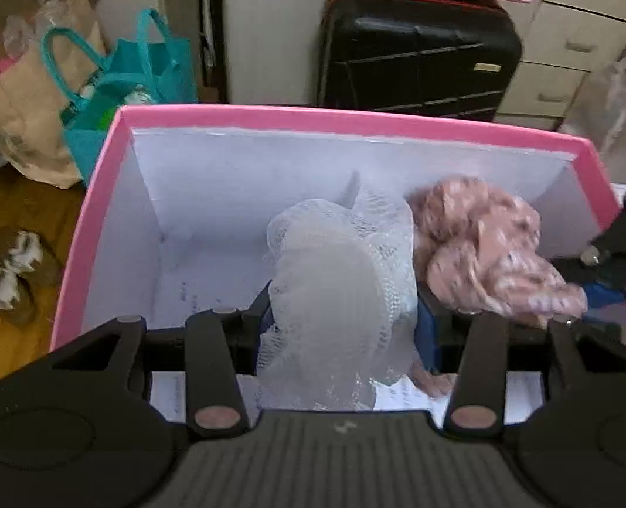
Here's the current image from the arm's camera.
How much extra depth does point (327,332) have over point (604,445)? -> approx. 67 millimetres
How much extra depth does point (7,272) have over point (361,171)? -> approx. 642 millimetres
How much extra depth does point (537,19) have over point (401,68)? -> approx. 139 millimetres
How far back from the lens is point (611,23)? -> approx. 786 millimetres
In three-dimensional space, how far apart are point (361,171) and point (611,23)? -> approx. 1071 millimetres
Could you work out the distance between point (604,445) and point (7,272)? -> approx. 1072 millimetres
